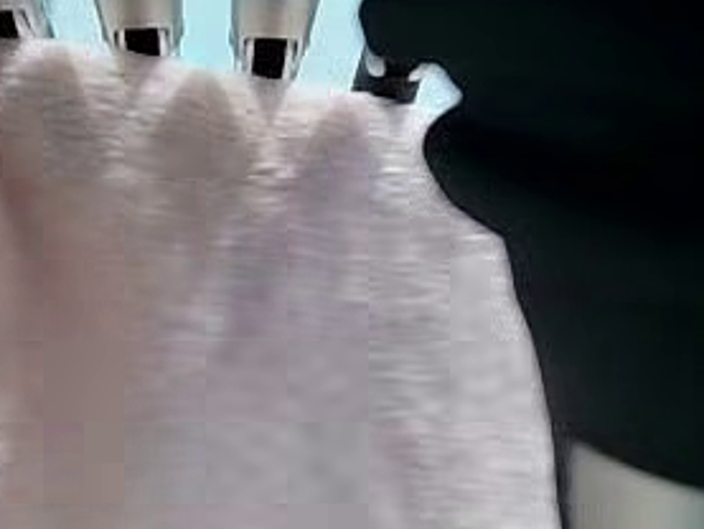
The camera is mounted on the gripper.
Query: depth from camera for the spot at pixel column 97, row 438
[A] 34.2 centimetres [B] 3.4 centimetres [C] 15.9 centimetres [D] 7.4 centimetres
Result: [C]
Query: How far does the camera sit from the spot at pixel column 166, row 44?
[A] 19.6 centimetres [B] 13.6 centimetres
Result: [B]
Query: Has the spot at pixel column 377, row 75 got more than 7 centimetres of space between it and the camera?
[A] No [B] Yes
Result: [B]
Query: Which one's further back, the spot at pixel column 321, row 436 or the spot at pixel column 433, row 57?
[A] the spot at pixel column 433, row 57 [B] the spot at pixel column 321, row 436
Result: [B]
